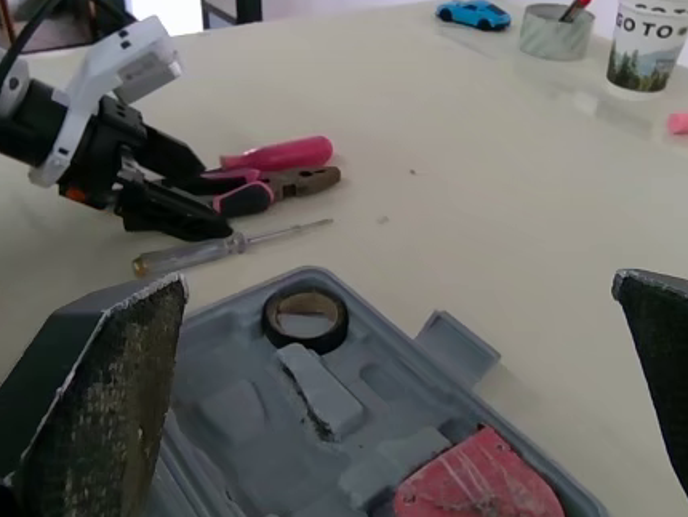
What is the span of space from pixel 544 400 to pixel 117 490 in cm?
27.6

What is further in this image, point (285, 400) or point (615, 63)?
point (615, 63)

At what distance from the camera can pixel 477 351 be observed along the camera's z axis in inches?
11.70

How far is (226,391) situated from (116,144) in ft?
0.541

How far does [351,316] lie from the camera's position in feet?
1.105

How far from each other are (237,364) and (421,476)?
0.112 meters

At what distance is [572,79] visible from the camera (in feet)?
2.307

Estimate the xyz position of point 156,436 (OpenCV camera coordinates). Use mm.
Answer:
(-26, 25, 87)

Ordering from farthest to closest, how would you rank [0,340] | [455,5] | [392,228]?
[455,5], [392,228], [0,340]

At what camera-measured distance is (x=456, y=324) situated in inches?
12.04

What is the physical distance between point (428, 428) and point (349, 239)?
0.179m

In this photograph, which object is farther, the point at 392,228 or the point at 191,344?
the point at 392,228

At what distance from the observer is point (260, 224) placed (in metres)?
0.430

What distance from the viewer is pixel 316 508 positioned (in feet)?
0.823

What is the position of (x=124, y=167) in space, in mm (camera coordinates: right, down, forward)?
(-130, -54, 370)

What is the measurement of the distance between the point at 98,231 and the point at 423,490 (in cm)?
27.6

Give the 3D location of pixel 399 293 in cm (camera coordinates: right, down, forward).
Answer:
(3.3, 2.2, 37.8)

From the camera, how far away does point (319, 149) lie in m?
0.475

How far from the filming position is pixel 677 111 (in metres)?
0.641

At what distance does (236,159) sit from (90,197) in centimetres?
11.2

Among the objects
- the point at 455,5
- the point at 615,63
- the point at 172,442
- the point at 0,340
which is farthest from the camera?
the point at 455,5

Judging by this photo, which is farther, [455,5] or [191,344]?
[455,5]

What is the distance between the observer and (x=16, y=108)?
33.7 cm
